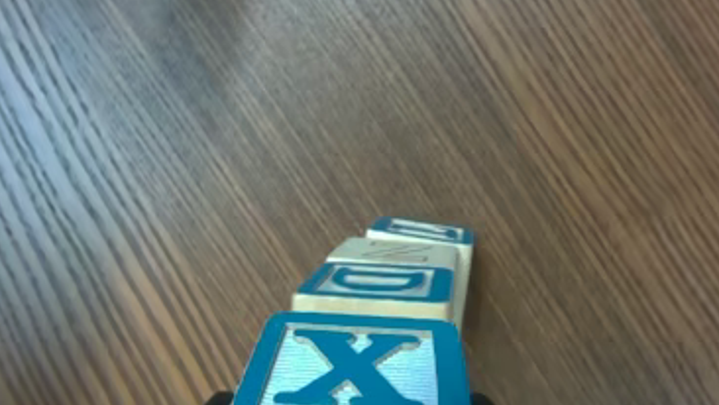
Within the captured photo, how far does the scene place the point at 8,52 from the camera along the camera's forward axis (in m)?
0.227

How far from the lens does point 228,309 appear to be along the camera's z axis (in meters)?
0.221

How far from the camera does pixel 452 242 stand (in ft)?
0.588

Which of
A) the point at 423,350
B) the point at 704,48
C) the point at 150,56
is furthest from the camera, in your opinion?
the point at 150,56

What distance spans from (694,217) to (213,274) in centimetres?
15.5

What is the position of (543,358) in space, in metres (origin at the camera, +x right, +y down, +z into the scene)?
(0.058, 0.049, 0.203)

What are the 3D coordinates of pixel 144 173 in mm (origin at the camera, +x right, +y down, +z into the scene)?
(-75, -10, 222)

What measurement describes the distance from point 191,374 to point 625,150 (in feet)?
0.535

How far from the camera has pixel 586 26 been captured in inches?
7.50

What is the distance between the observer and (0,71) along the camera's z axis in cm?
22.8

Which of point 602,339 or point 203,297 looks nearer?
point 602,339

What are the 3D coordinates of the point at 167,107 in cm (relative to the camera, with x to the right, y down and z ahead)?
(-6.6, -3.3, 21.7)

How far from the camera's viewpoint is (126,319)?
0.751 ft

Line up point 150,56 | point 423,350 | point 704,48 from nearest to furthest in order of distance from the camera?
point 423,350 < point 704,48 < point 150,56

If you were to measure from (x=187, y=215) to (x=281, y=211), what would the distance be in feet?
0.112

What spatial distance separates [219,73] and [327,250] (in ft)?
0.228

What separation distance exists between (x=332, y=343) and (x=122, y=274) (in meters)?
0.156

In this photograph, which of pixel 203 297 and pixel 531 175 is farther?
pixel 203 297

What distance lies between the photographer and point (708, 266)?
191 millimetres

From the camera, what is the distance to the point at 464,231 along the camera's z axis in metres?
0.196

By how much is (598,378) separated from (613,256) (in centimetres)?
3.9

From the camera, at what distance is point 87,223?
0.748ft

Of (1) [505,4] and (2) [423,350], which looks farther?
(1) [505,4]
